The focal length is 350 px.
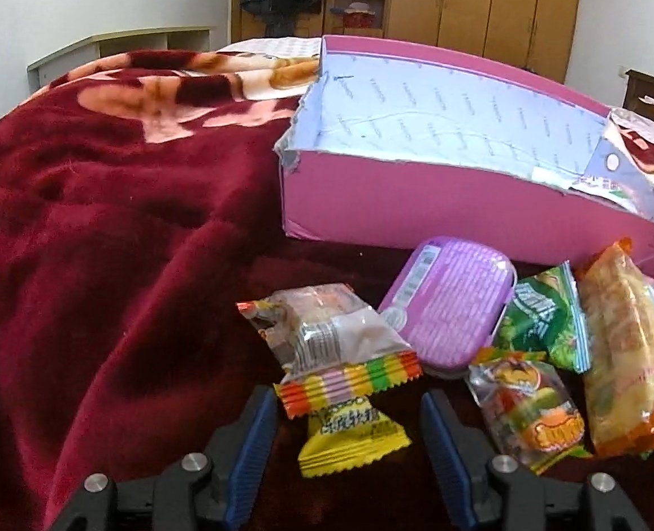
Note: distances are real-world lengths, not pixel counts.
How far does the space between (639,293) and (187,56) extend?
1.700 ft

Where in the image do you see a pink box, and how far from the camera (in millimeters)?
[451, 215], 152 millimeters

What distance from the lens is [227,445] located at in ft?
0.263

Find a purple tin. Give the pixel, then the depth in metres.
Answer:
(451, 305), 0.124 metres

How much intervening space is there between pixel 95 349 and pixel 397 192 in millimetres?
143

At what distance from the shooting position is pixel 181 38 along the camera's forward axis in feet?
4.993

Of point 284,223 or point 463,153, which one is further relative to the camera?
point 463,153

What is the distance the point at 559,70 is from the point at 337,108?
318.5 cm

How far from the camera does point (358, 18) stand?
2.428 metres

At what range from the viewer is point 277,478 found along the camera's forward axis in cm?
8.8

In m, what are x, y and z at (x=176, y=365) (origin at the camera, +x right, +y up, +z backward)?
(-0.053, -0.033, -0.109)

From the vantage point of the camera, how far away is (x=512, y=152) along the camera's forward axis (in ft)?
0.932

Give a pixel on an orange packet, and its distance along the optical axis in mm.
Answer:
[624,362], 89 mm

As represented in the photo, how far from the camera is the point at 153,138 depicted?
0.267 metres

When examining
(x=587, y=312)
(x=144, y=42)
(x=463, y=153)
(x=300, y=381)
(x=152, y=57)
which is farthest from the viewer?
(x=144, y=42)

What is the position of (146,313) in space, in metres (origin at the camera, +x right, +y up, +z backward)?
(-0.067, -0.016, -0.115)

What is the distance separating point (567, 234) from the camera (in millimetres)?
146

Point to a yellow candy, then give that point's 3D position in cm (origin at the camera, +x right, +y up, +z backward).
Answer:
(350, 432), at (0.7, -5.1, -9.7)

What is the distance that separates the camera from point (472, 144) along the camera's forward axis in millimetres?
286

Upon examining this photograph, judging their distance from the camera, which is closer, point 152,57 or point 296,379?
point 296,379

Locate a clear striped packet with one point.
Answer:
[327,342]

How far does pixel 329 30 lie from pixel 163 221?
334.0 centimetres
